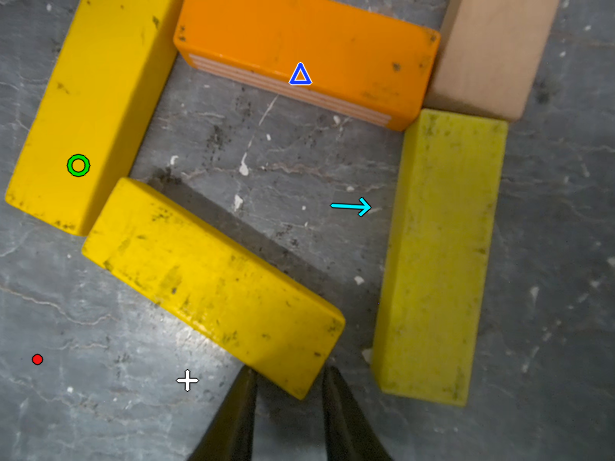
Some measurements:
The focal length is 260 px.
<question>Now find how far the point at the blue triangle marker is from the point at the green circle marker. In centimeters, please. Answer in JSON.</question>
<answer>{"estimate_cm": 8.2}</answer>
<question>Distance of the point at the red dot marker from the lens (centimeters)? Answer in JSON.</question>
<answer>{"estimate_cm": 9.7}</answer>
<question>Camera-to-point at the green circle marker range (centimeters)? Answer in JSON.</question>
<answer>{"estimate_cm": 8.5}</answer>
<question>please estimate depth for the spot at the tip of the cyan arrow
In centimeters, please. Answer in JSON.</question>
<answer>{"estimate_cm": 10.1}</answer>
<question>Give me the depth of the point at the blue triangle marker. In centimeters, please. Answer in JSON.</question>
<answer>{"estimate_cm": 8.7}</answer>
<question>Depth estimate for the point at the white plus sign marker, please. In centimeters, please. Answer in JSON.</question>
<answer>{"estimate_cm": 9.9}</answer>
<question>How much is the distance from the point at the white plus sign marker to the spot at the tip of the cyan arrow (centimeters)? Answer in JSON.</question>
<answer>{"estimate_cm": 9.5}</answer>
